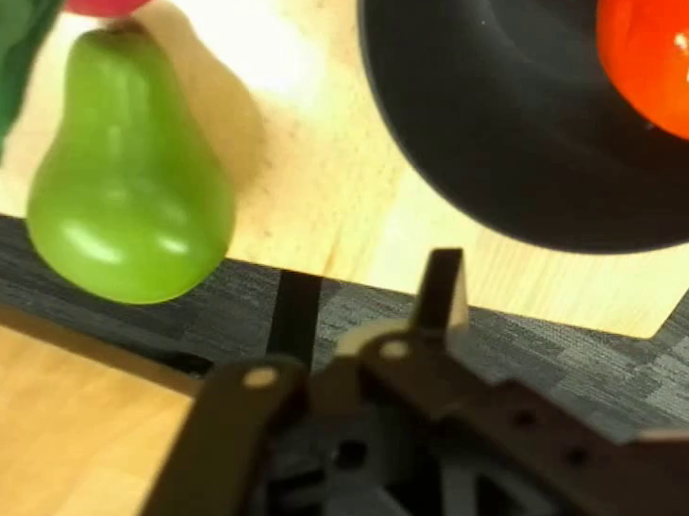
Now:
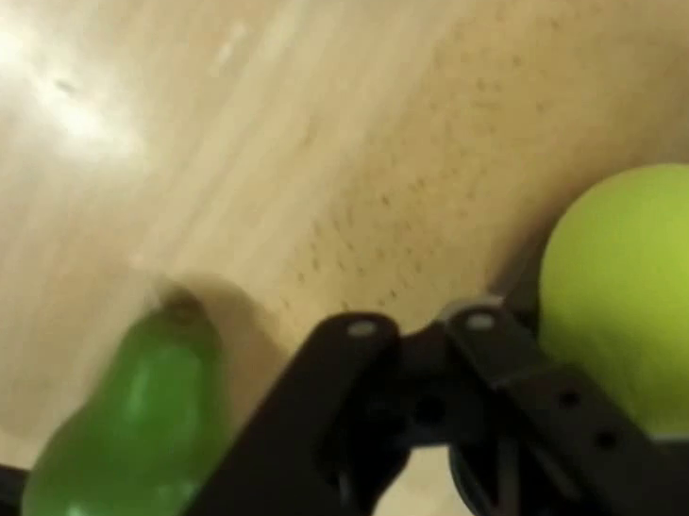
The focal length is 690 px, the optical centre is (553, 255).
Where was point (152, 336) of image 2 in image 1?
[93, 47]
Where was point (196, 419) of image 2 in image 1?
[159, 135]
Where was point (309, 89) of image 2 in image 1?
out of view
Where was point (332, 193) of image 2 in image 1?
out of view
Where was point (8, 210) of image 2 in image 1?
out of view
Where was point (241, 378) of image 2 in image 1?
[223, 118]
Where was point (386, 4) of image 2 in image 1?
out of view
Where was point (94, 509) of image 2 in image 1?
[83, 220]
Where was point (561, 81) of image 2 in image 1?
out of view
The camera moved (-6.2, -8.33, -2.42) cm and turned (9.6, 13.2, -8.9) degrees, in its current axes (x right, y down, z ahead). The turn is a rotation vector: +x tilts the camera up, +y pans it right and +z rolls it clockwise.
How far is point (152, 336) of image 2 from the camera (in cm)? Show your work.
Same point in image 1: (93, 47)
Lens distortion: small
Corrected for the turn = (93, 47) rotated by (-9.6, -13.2, 8.9) degrees = (-111, 48)
Shift in y = 48 - 336 = -288 px
Pixels from centre = 48 - 255 = -207 px
Depth = (focal length × move down - pixels from centre × move ahead) / shift = (690 × (-8.33) - (-207) × (-2.42)) / (-288) = (-5747.7 - 500.94) / (-288) = -6248.64 / (-288) = 21.7 cm
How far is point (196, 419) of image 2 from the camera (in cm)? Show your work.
Same point in image 1: (159, 135)
Lens distortion: small
Corrected for the turn = (159, 135) rotated by (-9.6, -13.2, 8.9) degrees = (-54, 159)
Shift in y = 159 - 419 = -260 px
Pixels from centre = 159 - 255 = -96 px
Depth = (focal length × move down - pixels from centre × move ahead) / shift = (690 × (-8.33) - (-96) × (-2.42)) / (-260) = (-5747.7 - 232.32) / (-260) = -5980.02 / (-260) = 23.0 cm
